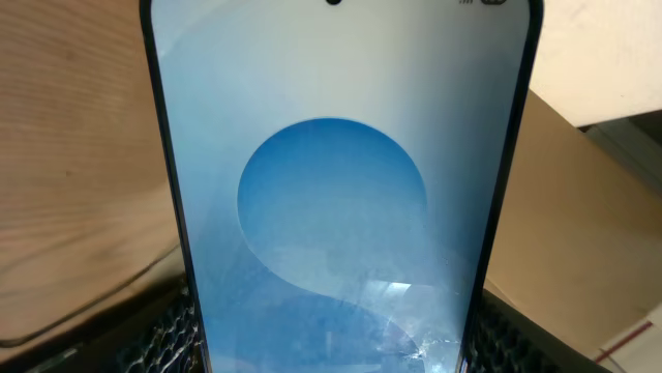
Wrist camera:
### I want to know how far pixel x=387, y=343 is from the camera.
9.1 centimetres

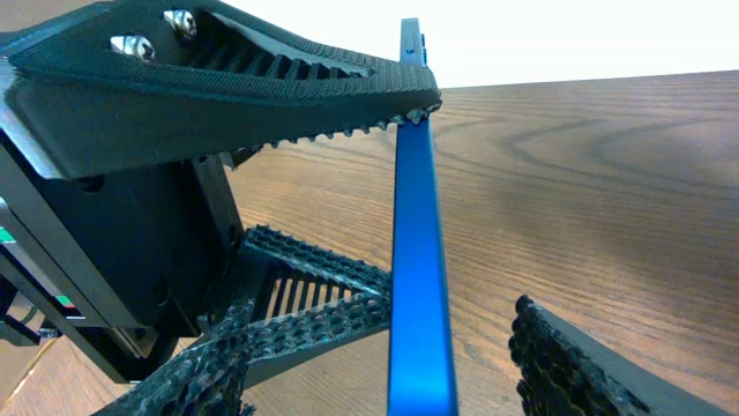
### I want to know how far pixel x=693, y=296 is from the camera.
28.0 centimetres

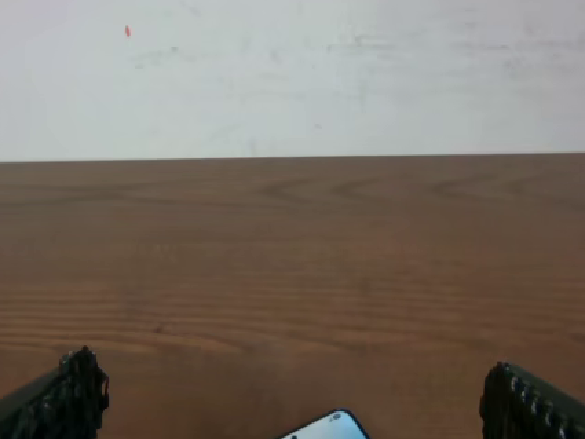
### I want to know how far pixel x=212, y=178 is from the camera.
56.5 centimetres

